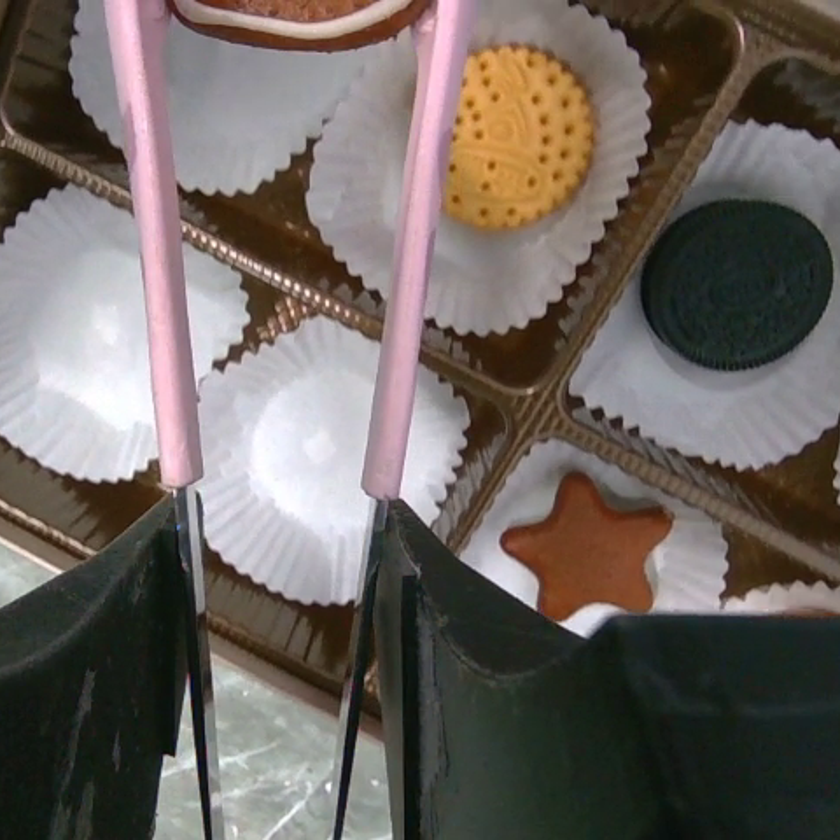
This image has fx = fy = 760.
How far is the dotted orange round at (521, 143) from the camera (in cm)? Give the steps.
Real span ≈ 4.5 cm
Endpoints: (510, 228), (535, 52)
Apparent span = √((535 - 510)² + (228 - 52)²) = 178 px
Depth = focal length · real span / apparent span = 760 · 4.5 / 178 = 19.2 cm
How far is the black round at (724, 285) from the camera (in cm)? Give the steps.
Real span ≈ 4.8 cm
Endpoints: (643, 285), (832, 285)
Apparent span = 832 - 643 = 189 px
Depth = focal length · real span / apparent span = 760 · 4.8 / 189 = 19.3 cm
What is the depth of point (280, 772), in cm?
28.4
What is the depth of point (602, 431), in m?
0.19
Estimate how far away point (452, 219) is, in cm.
21.5
